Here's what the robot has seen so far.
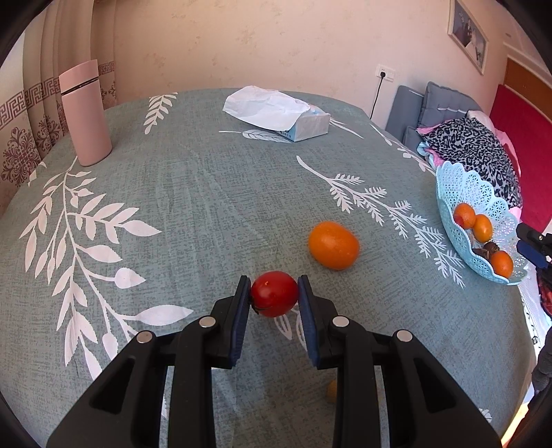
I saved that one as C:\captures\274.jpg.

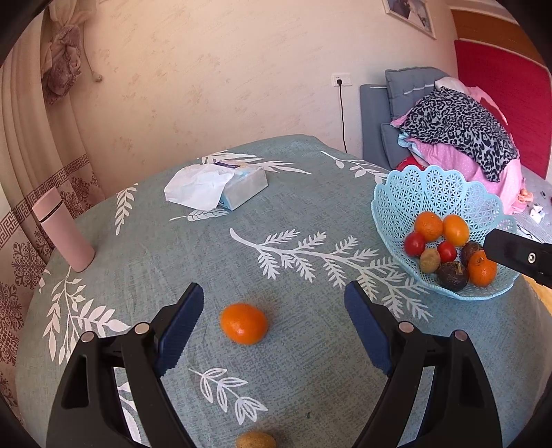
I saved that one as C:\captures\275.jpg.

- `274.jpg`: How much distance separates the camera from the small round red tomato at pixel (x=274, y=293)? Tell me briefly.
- 10.7 cm, roughly.
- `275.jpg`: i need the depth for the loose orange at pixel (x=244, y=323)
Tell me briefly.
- Roughly 16.3 cm from the viewpoint.
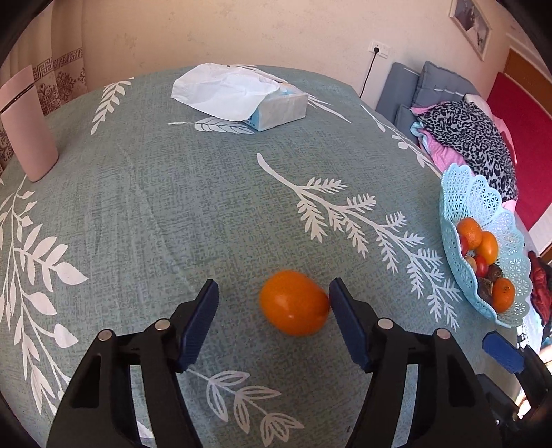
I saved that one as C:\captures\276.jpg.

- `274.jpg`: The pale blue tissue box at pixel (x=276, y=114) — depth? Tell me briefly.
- About 27.6 cm from the camera.
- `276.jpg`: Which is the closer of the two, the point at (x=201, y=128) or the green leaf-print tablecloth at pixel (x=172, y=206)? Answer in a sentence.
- The green leaf-print tablecloth at pixel (x=172, y=206) is closer.
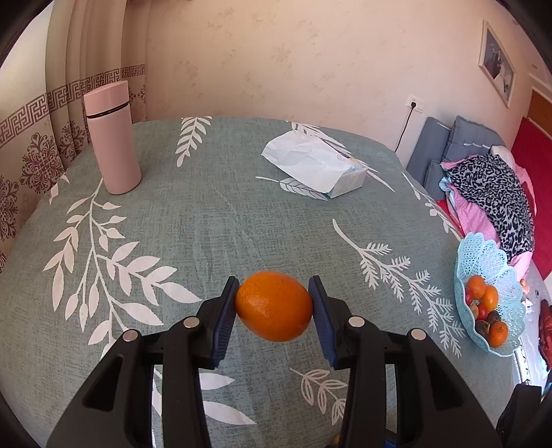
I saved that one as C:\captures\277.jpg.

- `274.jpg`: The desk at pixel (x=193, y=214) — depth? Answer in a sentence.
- It's about 18.8 cm away.
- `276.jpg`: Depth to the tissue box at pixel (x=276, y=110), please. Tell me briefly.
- Looks like 22.5 cm.
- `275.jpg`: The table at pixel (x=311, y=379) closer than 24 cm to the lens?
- yes
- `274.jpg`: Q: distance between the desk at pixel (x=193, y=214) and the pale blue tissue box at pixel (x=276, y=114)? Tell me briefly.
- Estimated: 19.2 cm.
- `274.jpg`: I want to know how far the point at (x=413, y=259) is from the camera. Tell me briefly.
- 18.4 cm, roughly.
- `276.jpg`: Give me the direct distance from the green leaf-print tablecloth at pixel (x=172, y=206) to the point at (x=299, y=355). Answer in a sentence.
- I get 14.5 cm.
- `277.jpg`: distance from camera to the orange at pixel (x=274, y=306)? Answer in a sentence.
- It's roughly 9.5 cm from the lens.
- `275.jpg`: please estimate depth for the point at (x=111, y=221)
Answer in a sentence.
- The point at (x=111, y=221) sits about 37.3 cm away.
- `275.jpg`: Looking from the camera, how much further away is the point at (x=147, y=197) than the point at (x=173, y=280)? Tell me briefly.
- Roughly 16.5 cm farther from the camera.
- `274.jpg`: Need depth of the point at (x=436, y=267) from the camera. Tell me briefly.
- Looks like 18.1 cm.
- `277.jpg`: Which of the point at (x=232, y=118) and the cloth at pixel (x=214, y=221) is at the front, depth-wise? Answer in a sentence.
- The cloth at pixel (x=214, y=221) is nearer the lens.
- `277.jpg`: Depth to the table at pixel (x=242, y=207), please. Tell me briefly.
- Estimated at 27.0 cm.
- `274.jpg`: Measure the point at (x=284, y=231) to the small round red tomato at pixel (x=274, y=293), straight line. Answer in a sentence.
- They're about 8.8 cm apart.
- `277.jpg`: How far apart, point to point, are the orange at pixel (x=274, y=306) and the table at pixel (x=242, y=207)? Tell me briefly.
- roughly 19.0 cm
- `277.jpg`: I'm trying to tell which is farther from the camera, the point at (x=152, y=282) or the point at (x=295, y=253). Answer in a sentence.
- The more distant is the point at (x=295, y=253).
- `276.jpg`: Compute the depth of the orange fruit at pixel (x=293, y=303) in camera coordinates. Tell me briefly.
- 10.4 cm, roughly.
